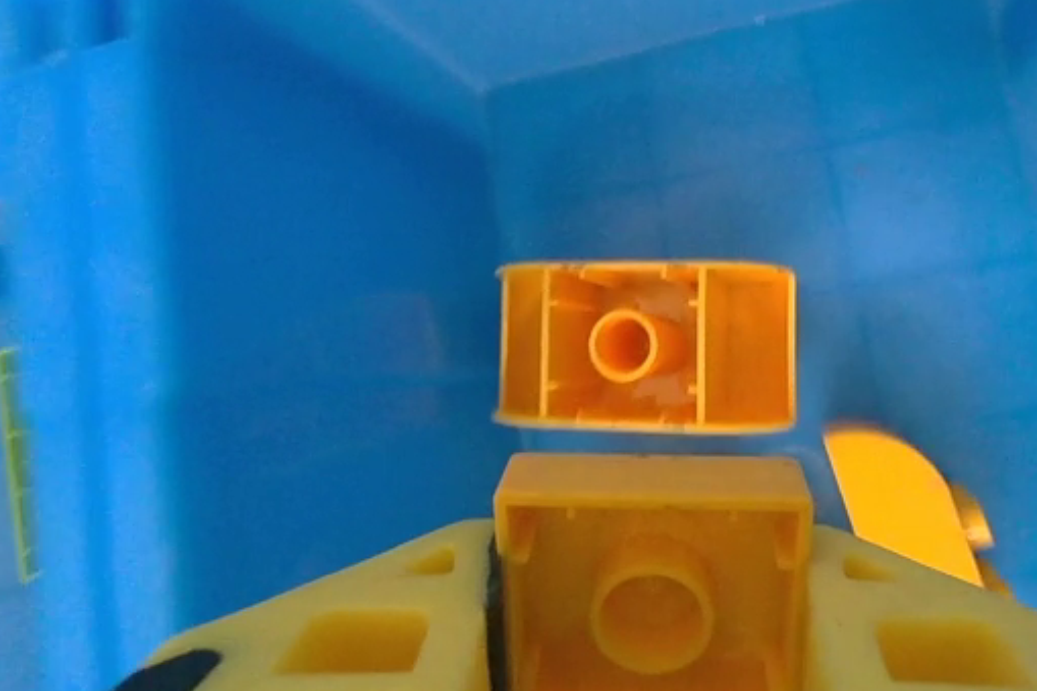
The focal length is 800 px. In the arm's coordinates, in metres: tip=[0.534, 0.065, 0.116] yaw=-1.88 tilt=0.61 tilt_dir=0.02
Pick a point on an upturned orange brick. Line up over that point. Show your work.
Upturned orange brick: pixel (646, 347)
Where the gripper would land: (649, 567)
Error right in the picture ≈ -0.014 m
Error up in the picture ≈ 0.028 m
Picture right, in the arm's axes = (cos(yaw), sin(yaw)) = (cos(-1.88), sin(-1.88)) = (-0.304, -0.953)
Picture up, in the arm's axes = (-sin(yaw), cos(yaw)) = (0.953, -0.304)
Move = error right × picture right + error up × picture up = -0.014 × (-0.304, -0.953) + 0.028 × (0.953, -0.304) = (0.031, 0.005) m
Target = tip + move = (0.534, 0.065) + (0.031, 0.005) = (0.565, 0.070) m
Length of the move = √(0.031² + 0.005²) = 0.031 m
Already lined up (within 0.02 m)? 0.031 ≥ 0.02, so no
